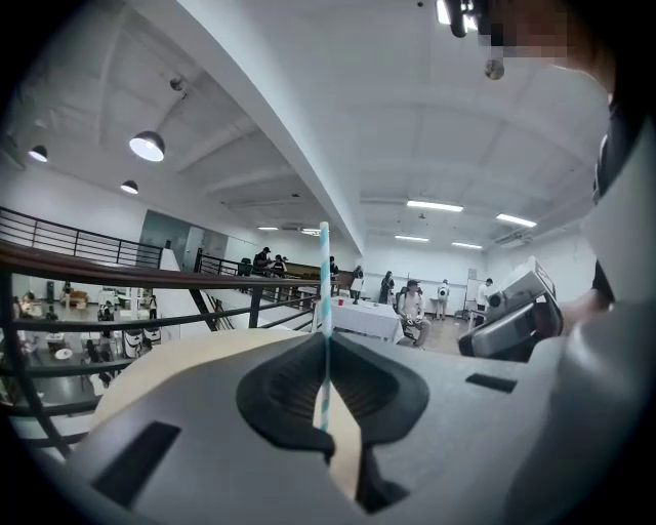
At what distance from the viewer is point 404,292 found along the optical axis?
284.7cm

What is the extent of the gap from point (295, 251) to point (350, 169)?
429.0 cm

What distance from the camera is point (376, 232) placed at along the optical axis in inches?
258.42

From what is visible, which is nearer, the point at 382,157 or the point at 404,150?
the point at 404,150

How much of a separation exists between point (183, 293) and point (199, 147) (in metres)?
3.804

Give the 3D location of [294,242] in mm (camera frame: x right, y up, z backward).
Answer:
(-1393, 687, -6648)

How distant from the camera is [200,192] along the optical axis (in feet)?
16.378

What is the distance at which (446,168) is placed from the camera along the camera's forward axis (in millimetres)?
2636

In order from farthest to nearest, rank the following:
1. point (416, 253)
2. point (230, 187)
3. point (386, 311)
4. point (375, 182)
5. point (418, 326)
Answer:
point (416, 253) > point (230, 187) > point (375, 182) > point (418, 326) > point (386, 311)

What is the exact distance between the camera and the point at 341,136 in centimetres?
231.3

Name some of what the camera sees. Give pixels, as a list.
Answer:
- straw (324, 298)

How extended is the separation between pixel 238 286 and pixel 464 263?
8212mm

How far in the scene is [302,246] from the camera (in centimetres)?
656.7

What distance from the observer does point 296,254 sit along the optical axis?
6.574 m

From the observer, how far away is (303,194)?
5047mm

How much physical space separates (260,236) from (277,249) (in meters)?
1.503

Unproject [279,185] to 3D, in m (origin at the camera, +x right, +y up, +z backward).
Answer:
(-1.520, 2.357, -4.598)

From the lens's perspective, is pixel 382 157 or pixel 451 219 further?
pixel 451 219
